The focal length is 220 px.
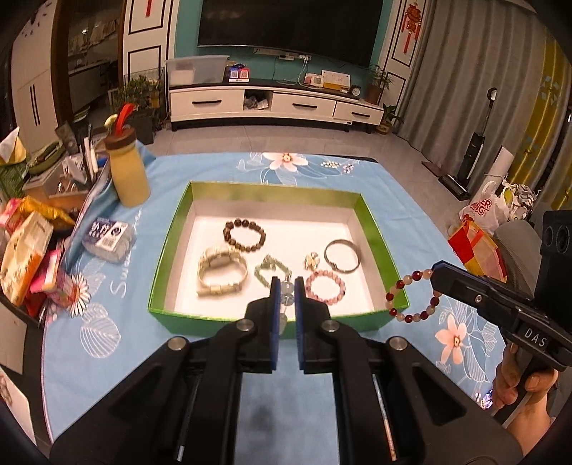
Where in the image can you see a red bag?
[475, 251]

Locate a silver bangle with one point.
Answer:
(342, 256)

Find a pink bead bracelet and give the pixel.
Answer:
(325, 286)

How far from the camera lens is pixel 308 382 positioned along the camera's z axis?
0.203m

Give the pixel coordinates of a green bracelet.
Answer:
(269, 274)

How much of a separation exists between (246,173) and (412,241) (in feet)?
1.242

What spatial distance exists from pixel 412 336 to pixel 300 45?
2.164 m

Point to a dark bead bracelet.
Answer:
[244, 234]

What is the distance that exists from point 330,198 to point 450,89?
245.8 cm

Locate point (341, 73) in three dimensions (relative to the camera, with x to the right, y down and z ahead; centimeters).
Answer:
(55.8, -154.4, 178.1)

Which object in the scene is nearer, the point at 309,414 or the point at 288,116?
the point at 309,414

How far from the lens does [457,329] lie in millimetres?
261

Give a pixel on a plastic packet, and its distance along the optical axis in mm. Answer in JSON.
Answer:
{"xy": [106, 236], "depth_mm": 251}

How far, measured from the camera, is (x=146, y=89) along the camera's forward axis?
1251mm

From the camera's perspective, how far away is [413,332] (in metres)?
0.257

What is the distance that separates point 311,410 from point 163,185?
1.504 feet

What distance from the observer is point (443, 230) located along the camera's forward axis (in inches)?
46.74

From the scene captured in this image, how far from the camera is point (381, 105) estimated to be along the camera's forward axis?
210.4cm

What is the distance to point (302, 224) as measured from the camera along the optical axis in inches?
14.79

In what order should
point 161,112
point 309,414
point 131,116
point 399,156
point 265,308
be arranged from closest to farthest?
1. point 265,308
2. point 309,414
3. point 131,116
4. point 161,112
5. point 399,156

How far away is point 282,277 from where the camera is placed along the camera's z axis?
297 mm

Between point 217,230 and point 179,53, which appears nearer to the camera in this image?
point 217,230

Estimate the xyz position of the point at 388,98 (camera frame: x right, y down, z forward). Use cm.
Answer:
(123.0, -153.3, 209.5)
